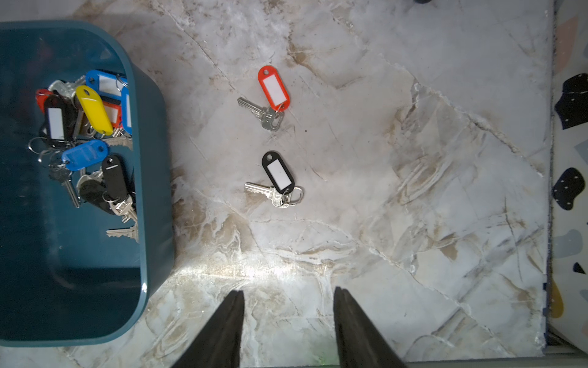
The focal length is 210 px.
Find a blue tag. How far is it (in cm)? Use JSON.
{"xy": [88, 154], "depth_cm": 22.2}
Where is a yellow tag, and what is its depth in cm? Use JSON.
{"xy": [90, 101], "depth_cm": 20.3}
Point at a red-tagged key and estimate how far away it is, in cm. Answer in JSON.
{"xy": [268, 77], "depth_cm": 22.4}
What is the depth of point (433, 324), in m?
0.239
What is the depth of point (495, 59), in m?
0.225
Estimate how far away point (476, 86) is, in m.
0.227
